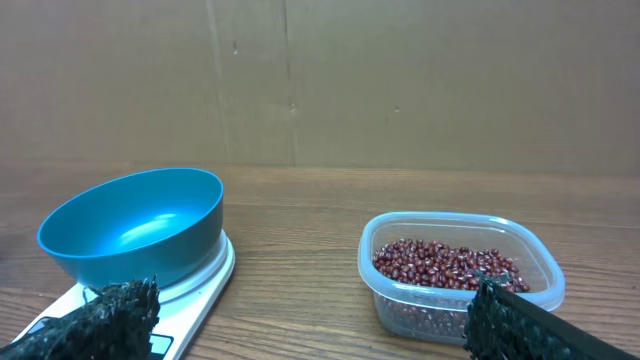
**Question:** Is the white scale located at (187, 299) on the left or right of the gripper as seen in the photo?
**Answer:** left

**Question:** Find the depth of the white scale located at (187, 299). A rough figure will do.
**Answer:** around 31 cm

**Question:** How much space is there between your fingertips and the blue bowl located at (134, 230)? A rough figure will do.
**Answer:** around 36 cm

**Question:** Up or down from the gripper's aim in the wrist cam: how far to the white scale located at (187, 299)? A rough figure will do.
**Answer:** down 17 cm

